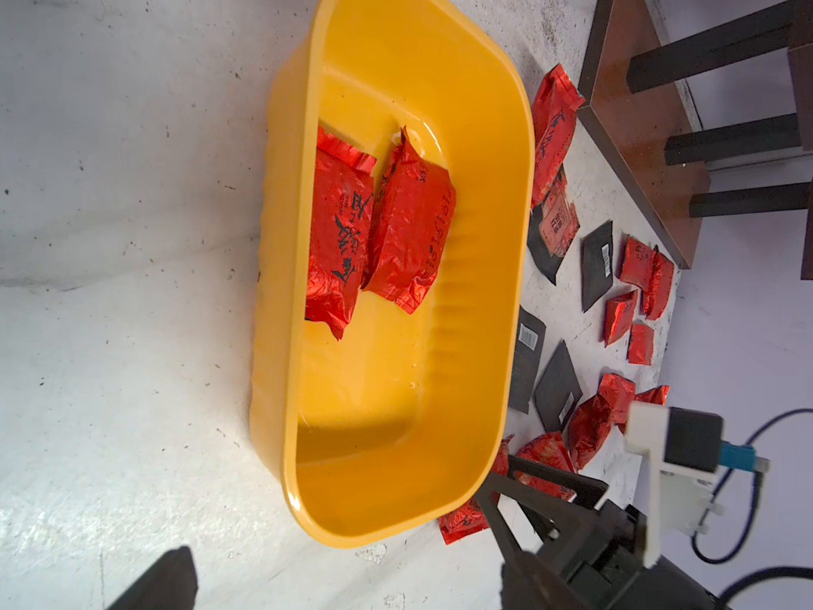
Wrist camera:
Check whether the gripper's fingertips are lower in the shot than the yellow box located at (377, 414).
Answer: yes
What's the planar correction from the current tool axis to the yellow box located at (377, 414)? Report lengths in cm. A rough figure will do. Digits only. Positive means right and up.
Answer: (2, -7)
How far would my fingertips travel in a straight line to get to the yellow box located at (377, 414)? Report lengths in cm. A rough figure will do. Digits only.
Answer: 18
